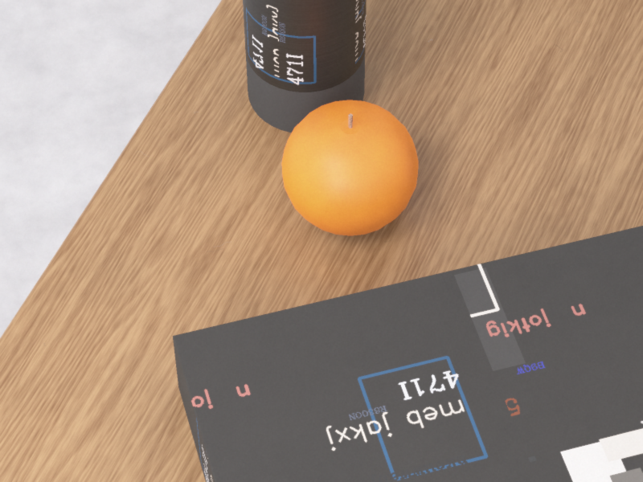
**the camera and the surface at (423, 127) less than 71cm apart? Return a boolean.**
false

**Give an estimate of the distance between the surface at (423, 127) and the surface at (559, 377).**
24.3cm

**From where this photo was taken, how far away is the surface at (524, 368)?**
108.6cm

**Estimate the camera's range to the surface at (255, 411).**
107.0cm

**i need the depth for the surface at (575, 227)**
121.3cm

**Depth reading at the surface at (388, 296)?**
111.6cm

**What's the depth to the surface at (559, 377)?**
108.2cm

